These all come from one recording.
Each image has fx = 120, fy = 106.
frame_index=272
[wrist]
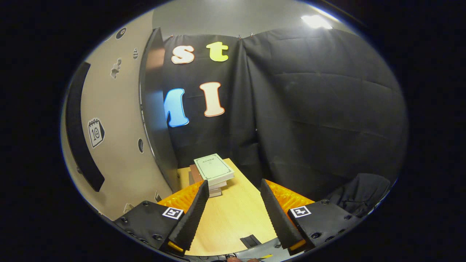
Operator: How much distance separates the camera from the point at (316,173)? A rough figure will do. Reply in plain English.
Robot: That's 61 centimeters.
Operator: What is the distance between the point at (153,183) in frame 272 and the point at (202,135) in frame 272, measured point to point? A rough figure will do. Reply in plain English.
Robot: I get 65 centimeters.
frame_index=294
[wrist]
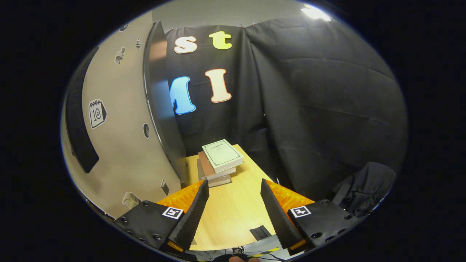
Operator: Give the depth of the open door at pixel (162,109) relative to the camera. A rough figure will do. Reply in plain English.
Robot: That's 40 centimeters.
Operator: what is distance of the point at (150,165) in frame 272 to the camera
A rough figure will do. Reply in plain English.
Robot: Close to 29 centimeters.
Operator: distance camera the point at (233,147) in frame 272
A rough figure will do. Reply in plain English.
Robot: Close to 102 centimeters.
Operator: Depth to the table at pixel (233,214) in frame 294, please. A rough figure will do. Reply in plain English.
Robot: I'd estimate 39 centimeters.
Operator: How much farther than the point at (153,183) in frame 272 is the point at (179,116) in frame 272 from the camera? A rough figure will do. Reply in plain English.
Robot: Around 51 centimeters, I think.
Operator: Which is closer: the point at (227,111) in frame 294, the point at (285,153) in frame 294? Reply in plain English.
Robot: The point at (285,153) in frame 294, it seems.
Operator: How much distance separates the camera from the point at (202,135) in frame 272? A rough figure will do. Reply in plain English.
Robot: I'd estimate 90 centimeters.
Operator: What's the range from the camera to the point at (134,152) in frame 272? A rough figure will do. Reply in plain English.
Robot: Maybe 21 centimeters.
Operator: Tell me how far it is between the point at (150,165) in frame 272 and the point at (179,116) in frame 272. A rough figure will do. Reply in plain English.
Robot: About 56 centimeters, straight-line.
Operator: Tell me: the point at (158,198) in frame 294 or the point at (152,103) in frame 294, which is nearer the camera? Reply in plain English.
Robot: The point at (158,198) in frame 294 is in front.
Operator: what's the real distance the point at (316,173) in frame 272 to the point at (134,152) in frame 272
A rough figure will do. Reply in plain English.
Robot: About 94 centimeters apart.
